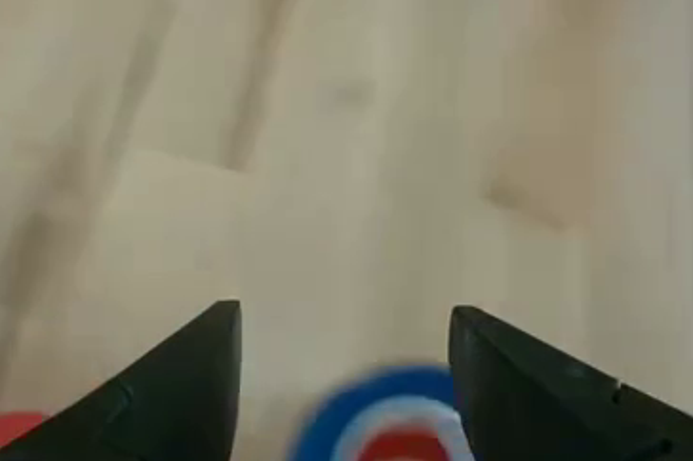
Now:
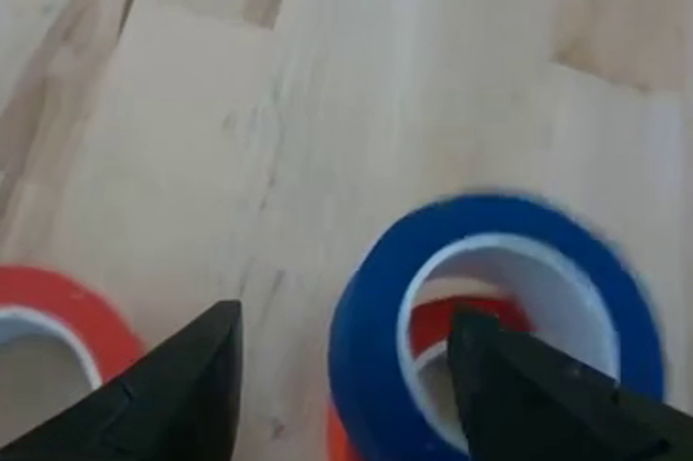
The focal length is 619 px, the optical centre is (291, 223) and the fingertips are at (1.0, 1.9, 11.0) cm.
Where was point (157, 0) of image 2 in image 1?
[142, 147]
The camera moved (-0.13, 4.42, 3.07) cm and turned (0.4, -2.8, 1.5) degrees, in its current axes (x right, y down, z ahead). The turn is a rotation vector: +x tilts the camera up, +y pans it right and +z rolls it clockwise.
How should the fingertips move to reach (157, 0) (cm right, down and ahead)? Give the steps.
Same point in image 1: (142, 147)
Lens distortion: small
Without the rotation = (142, 147) rotated by (-0.4, 2.8, -1.5) degrees = (172, 156)
Parallax in y = 156 - 0 = 156 px
Pixels from centre = 156 - 223 = -67 px
Depth = (focal length * move down - pixels from centre * move ahead) / parallax = (619 * 4.42 - (-67) * 3.07) / 156 = (2735.98 - (-205.69)) / 156 = 2941.67 / 156 = 18.9 cm
Right of the camera = (x - centre x) * depth / focal length = (157 - 291) * 18.9 / 619 = -4.1 cm
Down from the camera = (y - centre y) * depth / focal length = (0 - 223) * 18.9 / 619 = -6.8 cm
Offset = (right, down, depth) - fingertips = (-4.1, -6.8, 18.9) - (1.0, 1.9, 11.0) = (-5.1, -8.7, 7.9) cm
Between the fingers? no
